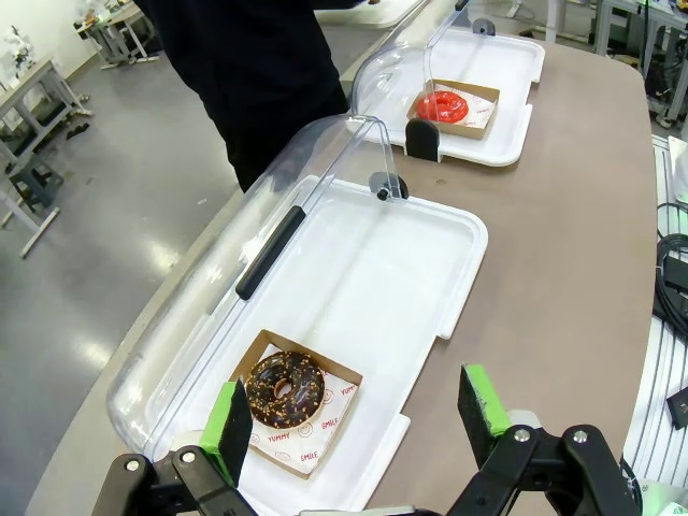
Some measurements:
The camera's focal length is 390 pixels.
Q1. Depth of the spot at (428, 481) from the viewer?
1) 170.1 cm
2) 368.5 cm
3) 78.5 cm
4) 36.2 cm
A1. 4) 36.2 cm

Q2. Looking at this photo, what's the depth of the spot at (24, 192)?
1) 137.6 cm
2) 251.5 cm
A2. 2) 251.5 cm

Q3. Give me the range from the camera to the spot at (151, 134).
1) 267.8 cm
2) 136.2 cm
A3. 1) 267.8 cm

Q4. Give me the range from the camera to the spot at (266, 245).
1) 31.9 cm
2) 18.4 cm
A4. 1) 31.9 cm

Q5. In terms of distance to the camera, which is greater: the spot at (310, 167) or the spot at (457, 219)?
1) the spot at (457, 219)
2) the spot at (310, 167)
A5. 1) the spot at (457, 219)

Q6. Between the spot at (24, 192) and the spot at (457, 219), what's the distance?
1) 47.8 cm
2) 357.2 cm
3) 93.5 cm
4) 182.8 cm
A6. 2) 357.2 cm

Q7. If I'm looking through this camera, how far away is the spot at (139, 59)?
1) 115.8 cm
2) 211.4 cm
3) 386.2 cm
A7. 3) 386.2 cm

